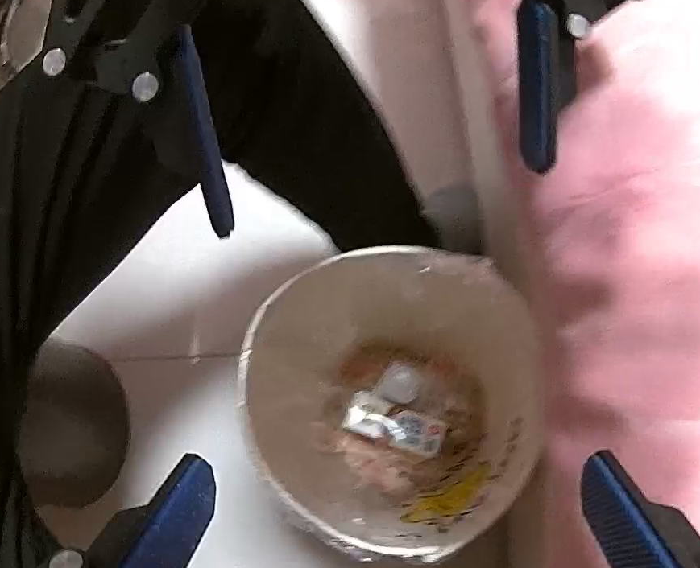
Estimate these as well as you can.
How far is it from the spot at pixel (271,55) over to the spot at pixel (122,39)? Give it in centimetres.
24.1 cm
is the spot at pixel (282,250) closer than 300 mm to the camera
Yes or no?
no
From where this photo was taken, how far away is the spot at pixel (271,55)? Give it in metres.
0.330 m
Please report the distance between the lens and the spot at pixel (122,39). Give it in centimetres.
11.1 cm
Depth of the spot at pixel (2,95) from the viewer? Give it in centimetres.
28.5 cm
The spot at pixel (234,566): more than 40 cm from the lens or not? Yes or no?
yes
